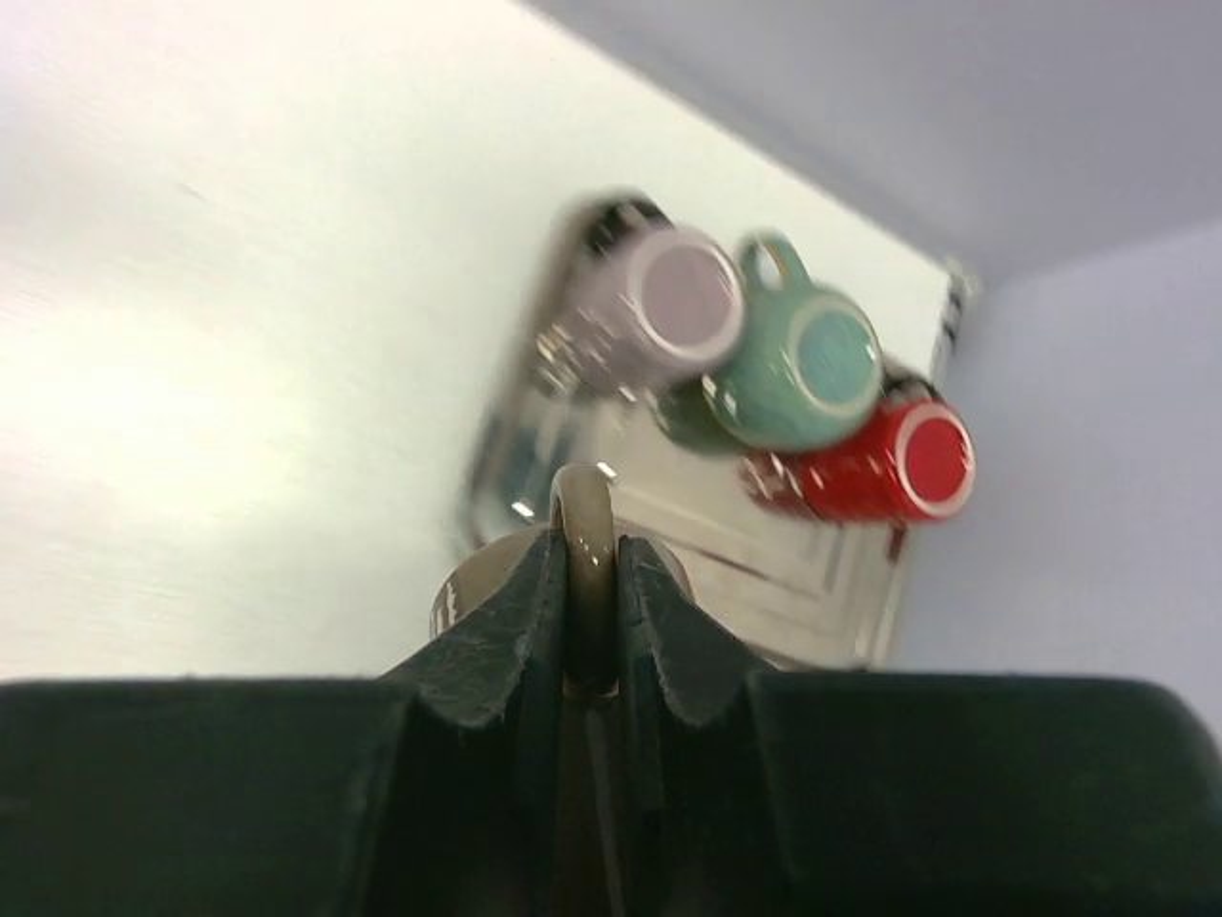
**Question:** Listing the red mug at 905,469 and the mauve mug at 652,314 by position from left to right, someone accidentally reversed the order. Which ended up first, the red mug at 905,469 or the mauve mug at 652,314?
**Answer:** the red mug

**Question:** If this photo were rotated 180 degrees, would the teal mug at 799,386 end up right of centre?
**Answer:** no

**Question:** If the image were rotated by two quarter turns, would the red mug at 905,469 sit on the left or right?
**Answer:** left

